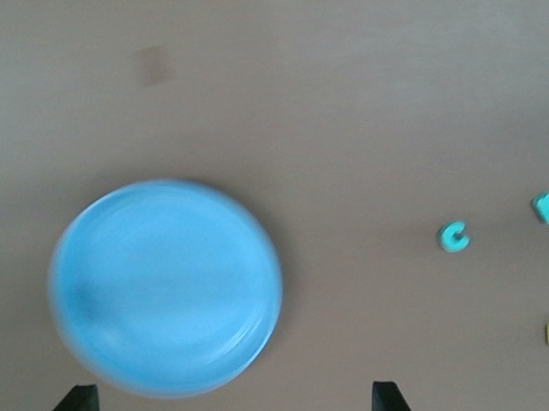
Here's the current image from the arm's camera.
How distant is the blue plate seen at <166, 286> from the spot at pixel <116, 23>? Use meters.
0.227 m

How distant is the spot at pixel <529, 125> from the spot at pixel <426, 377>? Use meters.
0.248 m

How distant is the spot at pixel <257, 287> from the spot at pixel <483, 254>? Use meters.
0.207 m

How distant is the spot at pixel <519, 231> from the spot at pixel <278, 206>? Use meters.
0.217 m

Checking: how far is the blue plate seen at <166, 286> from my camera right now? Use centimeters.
41.7 cm

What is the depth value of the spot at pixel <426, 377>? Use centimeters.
44.3 cm

